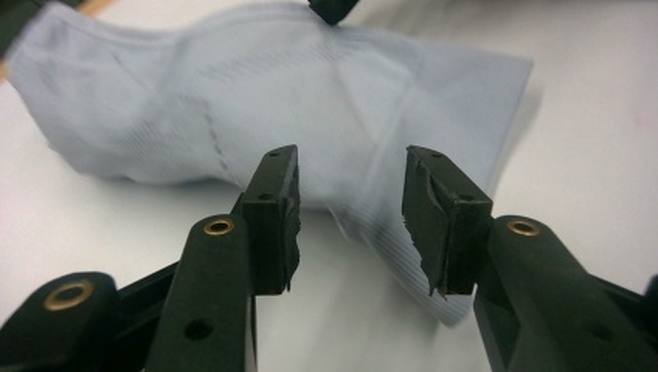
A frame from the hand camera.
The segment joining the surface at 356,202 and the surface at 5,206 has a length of 22.8 cm.
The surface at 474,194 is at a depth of 8.0 cm.
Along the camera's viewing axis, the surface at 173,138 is 17.8 cm out.
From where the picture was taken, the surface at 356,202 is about 14.4 cm away.
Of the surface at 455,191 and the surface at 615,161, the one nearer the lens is the surface at 455,191.
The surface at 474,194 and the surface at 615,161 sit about 13.6 cm from each other.
